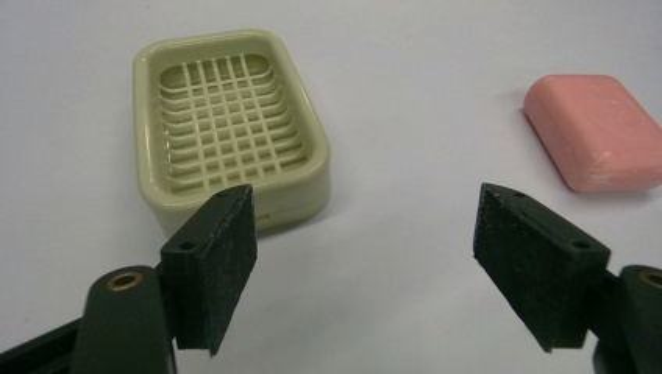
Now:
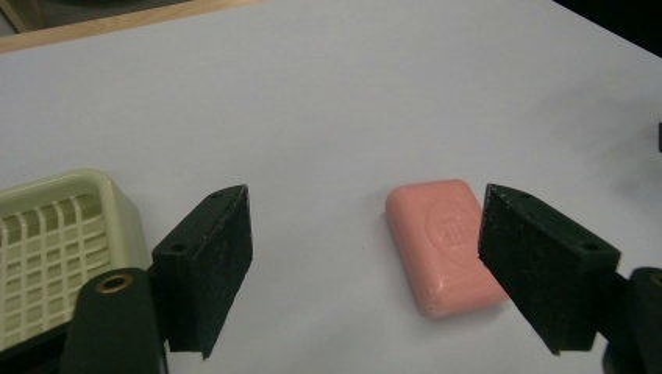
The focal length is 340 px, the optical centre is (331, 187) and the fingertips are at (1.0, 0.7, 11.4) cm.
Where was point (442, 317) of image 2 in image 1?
[595, 191]
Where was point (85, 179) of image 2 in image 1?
[257, 38]
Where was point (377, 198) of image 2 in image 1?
[512, 96]
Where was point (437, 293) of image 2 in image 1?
[601, 158]
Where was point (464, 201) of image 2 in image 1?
[617, 91]
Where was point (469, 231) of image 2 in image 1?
[627, 113]
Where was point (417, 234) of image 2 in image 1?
[572, 111]
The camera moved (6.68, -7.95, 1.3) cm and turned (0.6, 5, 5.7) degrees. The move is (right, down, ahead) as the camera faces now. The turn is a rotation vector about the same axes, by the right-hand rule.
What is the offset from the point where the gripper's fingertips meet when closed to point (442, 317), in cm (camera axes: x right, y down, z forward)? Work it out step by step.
Same point in image 1: (595, 191)
Lens distortion: small
Without the rotation = (595, 191) rotated by (-0.6, -5, -5.7) degrees = (550, 171)
Parallax in y = 171 - 317 = -146 px
Pixels from centre = 171 - 187 = -16 px
Depth = (focal length * move down - pixels from centre * move ahead) / parallax = (340 * (-7.95) - (-16) * 1.3) / (-146) = (-2703 - (-20.8)) / (-146) = -2682.2 / (-146) = 18.4 cm
Right of the camera = (x - centre x) * depth / focal length = (442 - 331) * 18.4 / 340 = 6.0 cm
Down from the camera = (y - centre y) * depth / focal length = (317 - 187) * 18.4 / 340 = 7.0 cm
Offset = (right, down, depth) - fingertips = (6.0, 7.0, 18.4) - (1.0, 0.7, 11.4) = (5.0, 6.3, 7.0) cm
Would closing now pinch that exact spot? no
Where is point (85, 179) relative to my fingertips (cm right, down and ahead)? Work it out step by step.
Same point in image 1: (257, 38)
Lens distortion: small
Without the rotation = (257, 38) rotated by (-0.6, -5, -5.7) degrees = (211, 48)
Parallax in y = 48 - 179 = -131 px
Pixels from centre = 48 - 187 = -139 px
Depth = (focal length * move down - pixels from centre * move ahead) / parallax = (340 * (-7.95) - (-139) * 1.3) / (-131) = (-2703 - (-180.7)) / (-131) = -2522.3 / (-131) = 19.3 cm
Right of the camera ~ -14.2 cm
Down from the camera ~ -0.4 cm
Offset = (right, down, depth) - fingertips = (-14.2, -0.4, 19.3) - (1.0, 0.7, 11.4) = (-15.2, -1.1, 7.9) cm
Would closing now pinch that exact spot? no
